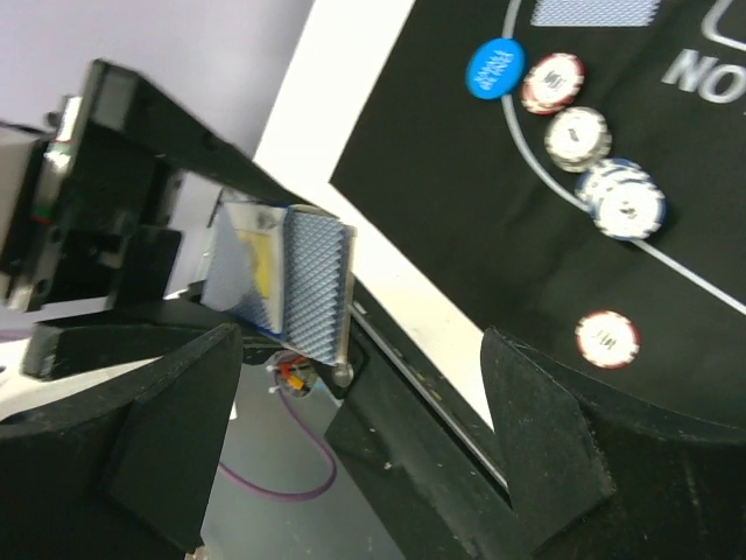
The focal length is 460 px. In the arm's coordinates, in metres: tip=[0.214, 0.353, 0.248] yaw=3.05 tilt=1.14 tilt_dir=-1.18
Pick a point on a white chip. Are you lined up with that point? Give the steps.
White chip: at (607, 337)
Going straight down, the gripper lands at: (610, 322)
Offset right in the image ≈ -0.003 m
Offset up in the image ≈ -0.011 m
Image right, in the arm's axes = (cos(yaw), sin(yaw)) = (cos(3.05), sin(3.05)) = (-0.996, 0.091)
Image up, in the arm's axes = (-sin(yaw), cos(yaw)) = (-0.091, -0.996)
Move = offset right · image right + offset up · image up = -0.003 · (-0.996, 0.091) + (-0.011) · (-0.091, -0.996) = (0.004, 0.011) m
Target = tip + move = (0.214, 0.353) + (0.004, 0.011) = (0.218, 0.364) m
Length of the move = √(0.004² + 0.011²) = 0.012 m
Lined up (within 0.02 m)? 0.012 < 0.02, so yes
